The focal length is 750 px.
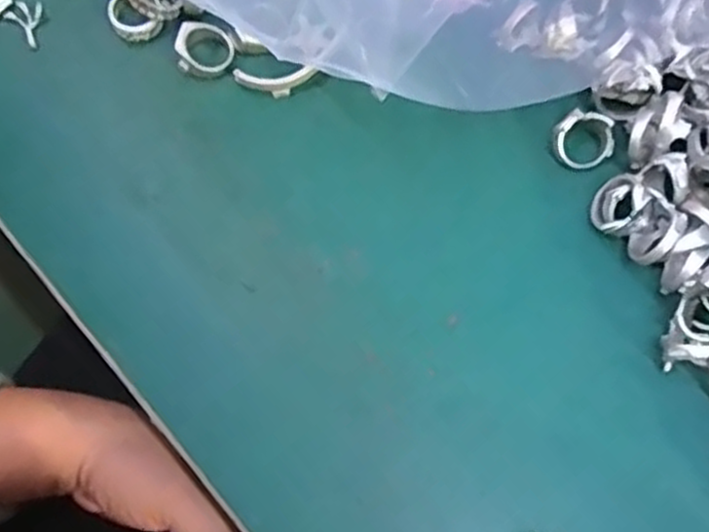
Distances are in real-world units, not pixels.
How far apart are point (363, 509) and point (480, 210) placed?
126 millimetres

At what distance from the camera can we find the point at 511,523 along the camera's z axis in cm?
27.1

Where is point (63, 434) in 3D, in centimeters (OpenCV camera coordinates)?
(-12.8, 7.4, 33.4)

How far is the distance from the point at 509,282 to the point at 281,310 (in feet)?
0.298

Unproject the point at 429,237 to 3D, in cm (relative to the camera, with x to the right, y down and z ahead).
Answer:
(3.1, -1.2, 30.5)

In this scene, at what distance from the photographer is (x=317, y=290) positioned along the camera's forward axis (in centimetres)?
29.6

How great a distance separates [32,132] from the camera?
314mm

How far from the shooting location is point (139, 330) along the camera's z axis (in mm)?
288

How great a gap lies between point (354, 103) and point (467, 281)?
0.296 ft

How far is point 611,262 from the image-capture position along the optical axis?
0.994 feet

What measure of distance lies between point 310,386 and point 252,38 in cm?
15.0

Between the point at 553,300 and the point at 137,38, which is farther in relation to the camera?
the point at 137,38

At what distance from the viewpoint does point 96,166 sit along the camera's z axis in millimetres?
308

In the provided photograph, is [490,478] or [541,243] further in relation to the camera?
[541,243]

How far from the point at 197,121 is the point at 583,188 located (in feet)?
0.538

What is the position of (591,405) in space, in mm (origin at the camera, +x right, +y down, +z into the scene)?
(90, 53, 283)

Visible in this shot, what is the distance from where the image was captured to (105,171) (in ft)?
1.007

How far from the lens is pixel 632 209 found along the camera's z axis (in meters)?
0.291

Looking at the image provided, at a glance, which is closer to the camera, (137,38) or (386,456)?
(386,456)

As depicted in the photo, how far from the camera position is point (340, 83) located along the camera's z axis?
12.78 inches

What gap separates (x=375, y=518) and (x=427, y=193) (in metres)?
0.130
